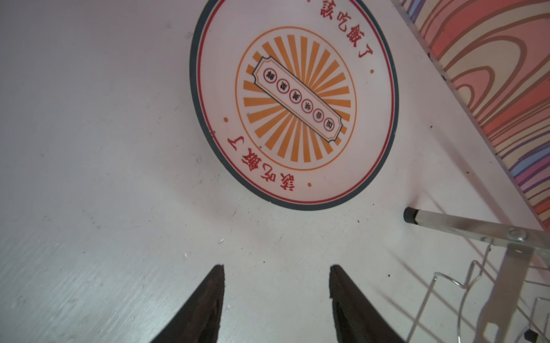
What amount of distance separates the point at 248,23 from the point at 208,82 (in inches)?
2.18

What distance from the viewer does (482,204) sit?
25.7cm

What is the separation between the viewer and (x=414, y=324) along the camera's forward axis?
21.2cm

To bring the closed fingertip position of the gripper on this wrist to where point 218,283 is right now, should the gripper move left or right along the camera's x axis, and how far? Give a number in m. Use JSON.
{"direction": "left", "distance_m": 0.026}

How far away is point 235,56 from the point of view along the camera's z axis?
14.5 centimetres

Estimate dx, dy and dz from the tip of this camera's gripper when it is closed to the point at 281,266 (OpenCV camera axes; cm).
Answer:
(0.5, 2.7, 6.8)

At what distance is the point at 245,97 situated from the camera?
0.15 m

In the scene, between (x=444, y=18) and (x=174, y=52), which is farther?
(x=444, y=18)

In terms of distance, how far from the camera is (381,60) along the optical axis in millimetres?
181

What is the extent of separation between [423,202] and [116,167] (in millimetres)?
289

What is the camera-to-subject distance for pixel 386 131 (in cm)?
18.1

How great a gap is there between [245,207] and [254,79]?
0.312 ft

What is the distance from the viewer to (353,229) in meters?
0.19

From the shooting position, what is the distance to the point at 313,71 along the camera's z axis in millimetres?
167

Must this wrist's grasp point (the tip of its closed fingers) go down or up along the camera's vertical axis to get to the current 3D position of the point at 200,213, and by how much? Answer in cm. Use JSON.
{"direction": "up", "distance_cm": 2.0}

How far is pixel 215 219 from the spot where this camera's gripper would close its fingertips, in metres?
0.07

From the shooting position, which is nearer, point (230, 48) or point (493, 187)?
point (230, 48)

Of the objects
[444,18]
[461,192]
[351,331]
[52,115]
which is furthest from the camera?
[461,192]

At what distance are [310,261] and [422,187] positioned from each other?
0.15 m

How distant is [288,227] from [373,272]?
10.6 cm

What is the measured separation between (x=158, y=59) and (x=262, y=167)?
3.98 inches

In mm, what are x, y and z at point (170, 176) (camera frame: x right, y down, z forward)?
(-75, 5, 136)

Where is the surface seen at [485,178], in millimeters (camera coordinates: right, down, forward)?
(281, 13, 259)

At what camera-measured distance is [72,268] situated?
118 mm

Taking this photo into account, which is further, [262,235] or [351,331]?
[262,235]

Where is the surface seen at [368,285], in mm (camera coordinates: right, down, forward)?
(91, 109, 192)

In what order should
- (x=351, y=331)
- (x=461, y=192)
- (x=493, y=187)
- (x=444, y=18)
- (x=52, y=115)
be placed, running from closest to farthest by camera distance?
1. (x=351, y=331)
2. (x=52, y=115)
3. (x=444, y=18)
4. (x=461, y=192)
5. (x=493, y=187)
